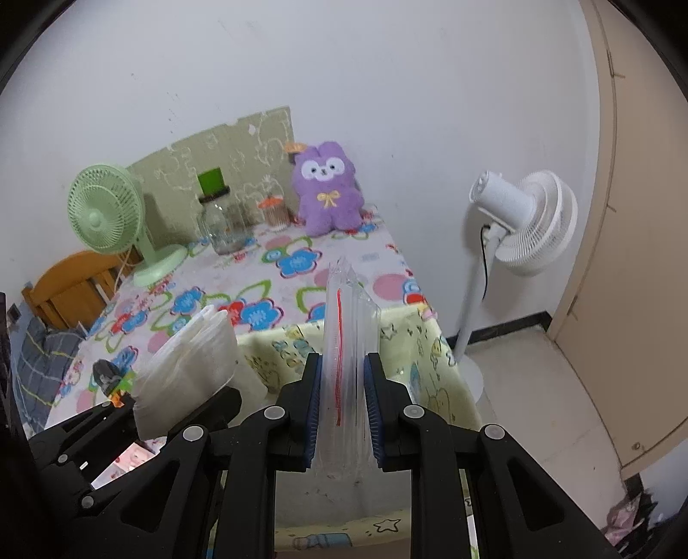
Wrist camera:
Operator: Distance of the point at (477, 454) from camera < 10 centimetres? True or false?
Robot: True.
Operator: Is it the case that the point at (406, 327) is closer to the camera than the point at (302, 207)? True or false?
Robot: True.
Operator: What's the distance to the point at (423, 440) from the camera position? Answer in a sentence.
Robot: The point at (423, 440) sits 6.5 centimetres from the camera.
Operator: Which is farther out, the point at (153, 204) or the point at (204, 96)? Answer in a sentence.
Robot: Of the point at (153, 204) and the point at (204, 96), the more distant from the viewpoint is the point at (153, 204).
